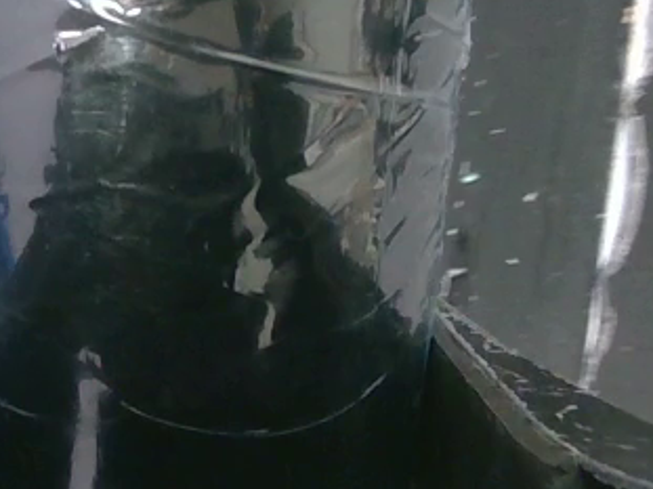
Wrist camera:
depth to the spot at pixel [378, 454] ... 4 in
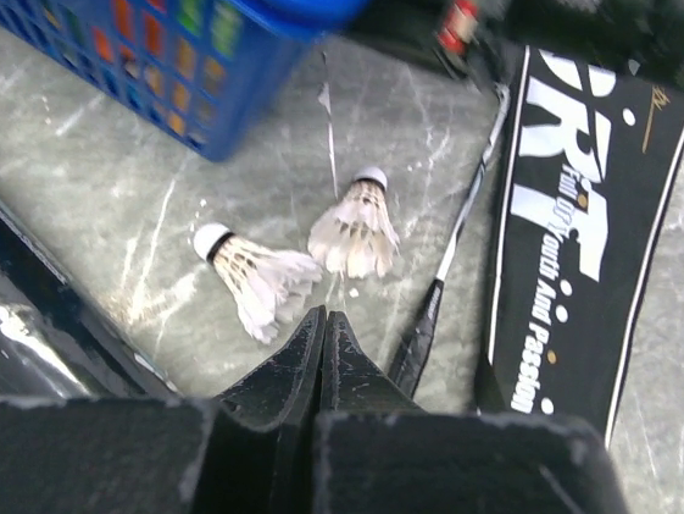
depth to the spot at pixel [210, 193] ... 13 in
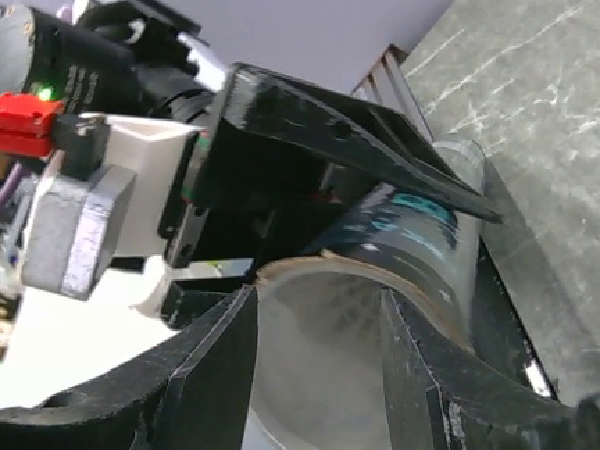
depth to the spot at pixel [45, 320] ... 94 in
